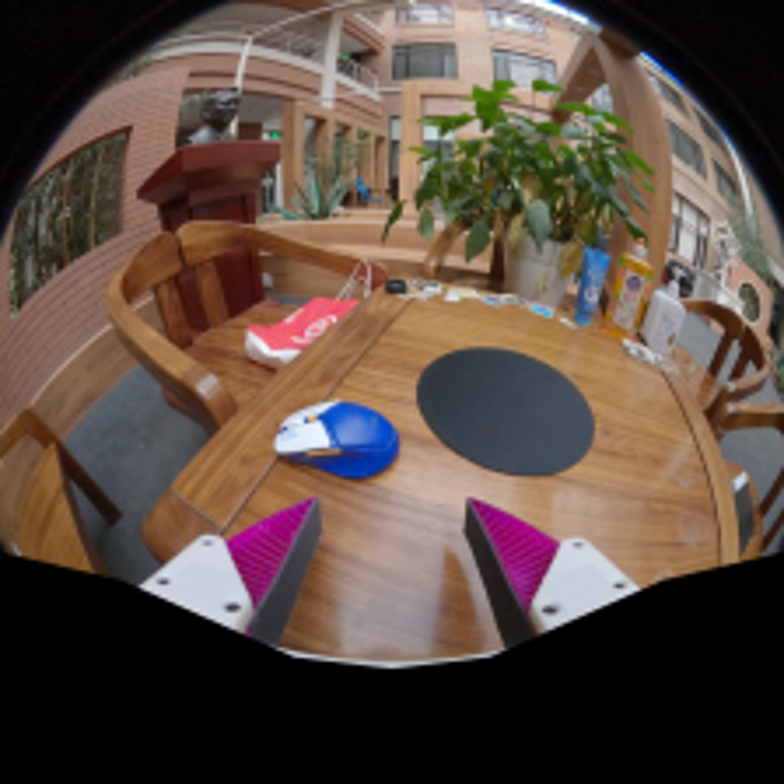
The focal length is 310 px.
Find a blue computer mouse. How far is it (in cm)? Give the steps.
Location: (337, 435)
Edges: (328, 471), (349, 404)
Size in pixels = sqrt((349 - 328)**2 + (471 - 404)**2) = 70 px
Real size ~ 5.9 cm
Distance = focal length * real size / size in pixels = 310 * 5.9 / 70 = 26.1 cm
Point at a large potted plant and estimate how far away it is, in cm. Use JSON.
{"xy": [537, 190], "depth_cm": 72.8}
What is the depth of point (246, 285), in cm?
152.1
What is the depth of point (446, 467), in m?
0.259
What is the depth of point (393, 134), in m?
5.624
